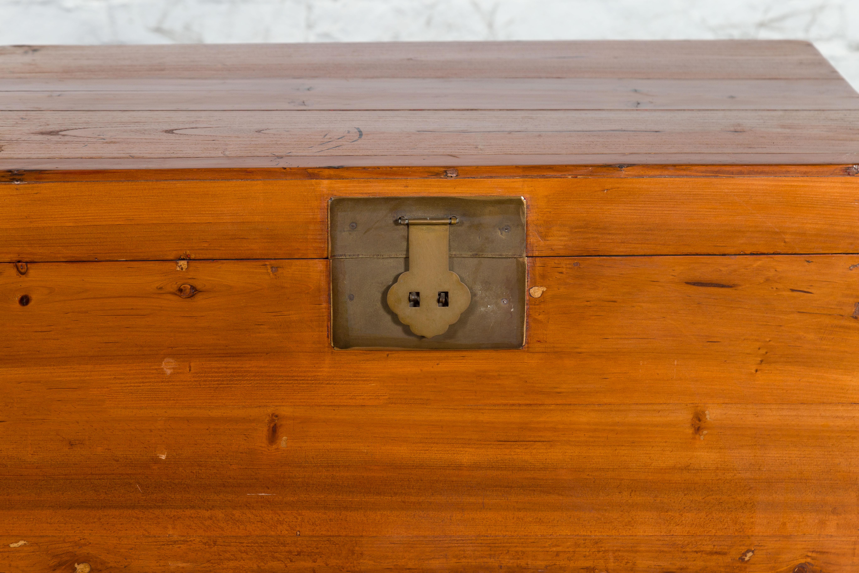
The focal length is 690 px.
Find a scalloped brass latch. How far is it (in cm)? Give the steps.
Pixel: (429, 281)
Edge pixels: (428, 219), (429, 338)
Size in the image = sqrt((429 - 428)^2 + (338 - 219)^2) = 119 px
Real size: about 7.6 cm
Depth = focal length * real size / size in the image = 690 * 7.6 / 119 = 44.1 cm
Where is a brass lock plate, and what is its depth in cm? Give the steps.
Pixel: (428, 272)
Edge pixels: (331, 271), (526, 272)
Size in the image = sqrt((526 - 331)^2 + (272 - 271)^2) = 195 px
Real size: about 12.5 cm
Depth = focal length * real size / size in the image = 690 * 12.5 / 195 = 44.2 cm
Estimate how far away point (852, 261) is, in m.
0.442
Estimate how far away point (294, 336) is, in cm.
44.5
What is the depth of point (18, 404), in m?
0.447
